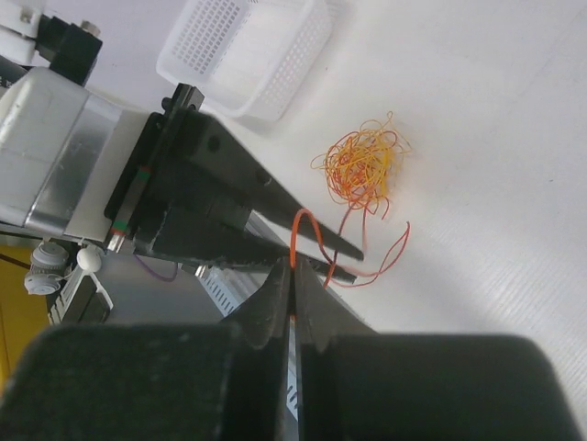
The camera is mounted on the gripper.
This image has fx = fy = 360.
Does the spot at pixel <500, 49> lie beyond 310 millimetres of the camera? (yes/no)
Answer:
yes
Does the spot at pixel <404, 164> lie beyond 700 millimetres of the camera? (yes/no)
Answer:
no
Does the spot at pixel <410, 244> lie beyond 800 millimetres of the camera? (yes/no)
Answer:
no
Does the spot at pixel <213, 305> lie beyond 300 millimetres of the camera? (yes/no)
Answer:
yes
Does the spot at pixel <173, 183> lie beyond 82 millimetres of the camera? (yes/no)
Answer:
yes
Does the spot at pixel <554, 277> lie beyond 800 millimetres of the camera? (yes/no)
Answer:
no
